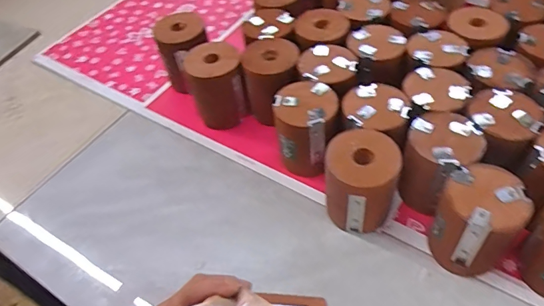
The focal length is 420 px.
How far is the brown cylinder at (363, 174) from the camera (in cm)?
48.7
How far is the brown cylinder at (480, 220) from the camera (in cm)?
44.6
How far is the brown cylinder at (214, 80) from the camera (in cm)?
61.6
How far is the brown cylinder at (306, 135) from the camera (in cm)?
54.9
